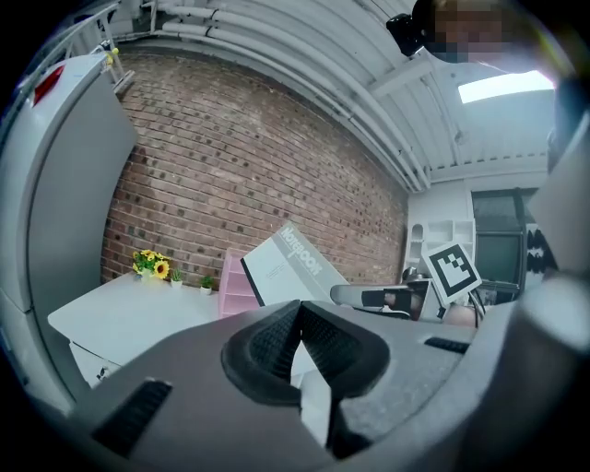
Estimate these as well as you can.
Question: How far does the notebook at <294, 270> lie from the point of view of this shot? Answer in inches.
Answer: 8.8 inches.

Question: Depth of the organizer at <234, 286> from the viewer? Answer in inches.
Answer: 17.6 inches.

Question: What is the distance between the camera and the surface at <372, 319>? Answer in inches.
Answer: 2.8 inches, roughly.

Question: So how far away from us is the surface at <393, 163> in this picture? Answer in inches.
Answer: 63.0 inches or so.

Question: Checking: how far is the surface at <256, 210> from my camera right now? Answer in inches.
Answer: Close to 34.1 inches.

Question: farther from camera: the surface at <284, 185> or the surface at <339, 166>?
Answer: The surface at <339, 166> sits farther back.

Question: Nearer to camera: the surface at <277, 152>, or the surface at <378, 204>?
Answer: The surface at <277, 152>, by the look of it.

